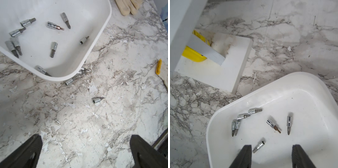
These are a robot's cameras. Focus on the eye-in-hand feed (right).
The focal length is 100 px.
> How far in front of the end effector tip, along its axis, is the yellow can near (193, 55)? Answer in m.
0.222m
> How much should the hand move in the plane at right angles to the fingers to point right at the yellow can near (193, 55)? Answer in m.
0.201m to the left and 0.048m up
